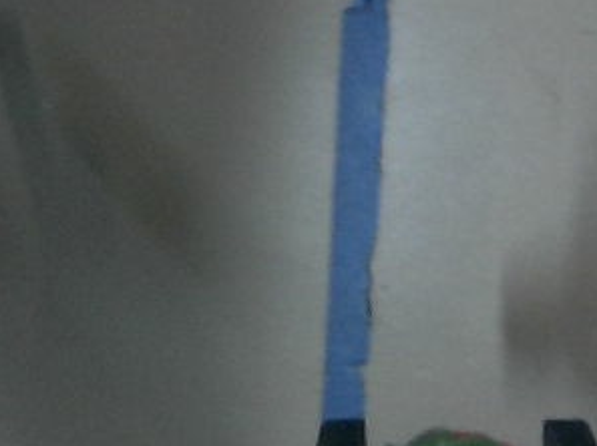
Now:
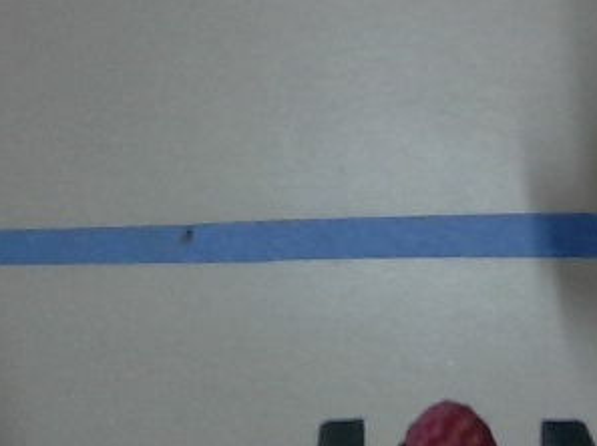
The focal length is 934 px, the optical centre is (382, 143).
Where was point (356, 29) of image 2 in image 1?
out of view
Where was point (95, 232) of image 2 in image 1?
out of view
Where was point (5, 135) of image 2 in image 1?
out of view
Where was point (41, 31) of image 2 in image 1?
out of view
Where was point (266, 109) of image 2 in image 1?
out of view
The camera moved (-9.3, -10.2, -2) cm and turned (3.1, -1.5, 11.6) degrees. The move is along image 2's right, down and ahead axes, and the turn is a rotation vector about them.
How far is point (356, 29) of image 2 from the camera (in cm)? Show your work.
In image 1: out of view, so can't triangulate
Estimated depth ≈ 19.9 cm
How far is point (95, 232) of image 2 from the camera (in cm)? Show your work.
In image 1: out of view, so can't triangulate
Estimated depth ≈ 23.5 cm
